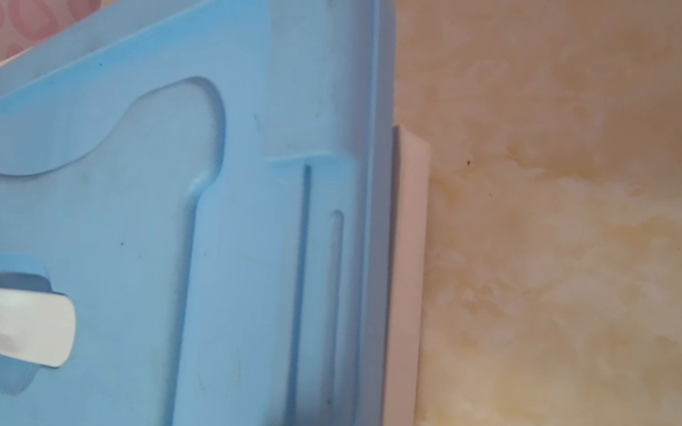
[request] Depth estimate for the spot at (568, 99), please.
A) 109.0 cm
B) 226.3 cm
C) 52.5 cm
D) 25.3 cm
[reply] D
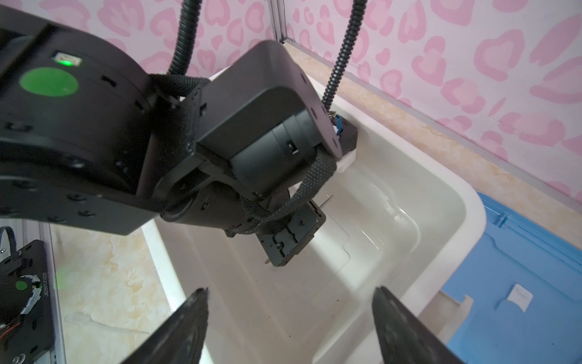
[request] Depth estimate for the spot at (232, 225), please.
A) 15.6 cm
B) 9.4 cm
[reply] A
